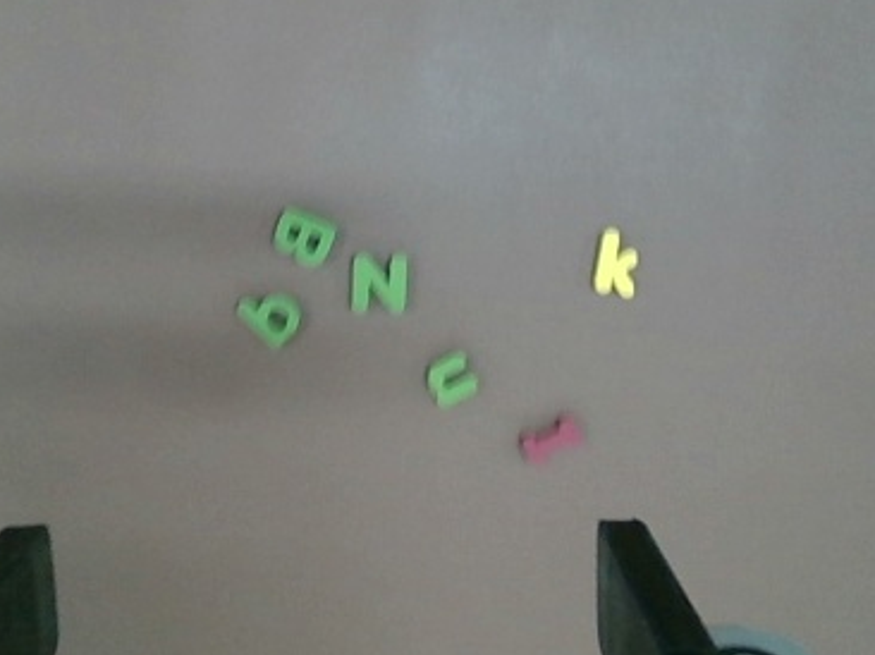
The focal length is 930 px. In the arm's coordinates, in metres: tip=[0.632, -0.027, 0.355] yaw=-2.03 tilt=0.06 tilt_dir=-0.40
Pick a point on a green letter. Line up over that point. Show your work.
Green letter: at (369, 280)
Where the gripper would land: (364, 274)
Error right in the image ≈ 0.003 m
Error up in the image ≈ -0.003 m
Image right, in the arm's axes = (cos(yaw), sin(yaw)) = (cos(-2.03), sin(-2.03)) = (-0.443, -0.896)
Image up, in the arm's axes = (-sin(yaw), cos(yaw)) = (0.896, -0.443)
Move = error right * image right + error up * image up = 0.003 * (-0.443, -0.896) + (-0.003) * (0.896, -0.443) = (-0.004, -0.001) m
New position = tip + move = (0.632, -0.027) + (-0.004, -0.001) = (0.628, -0.028) m
Length of the move = sqrt((-0.004)^2 + (-0.001)^2) = 0.004 m
Lined up to begin with (within 0.02 m)? 0.004 < 0.02, so yes
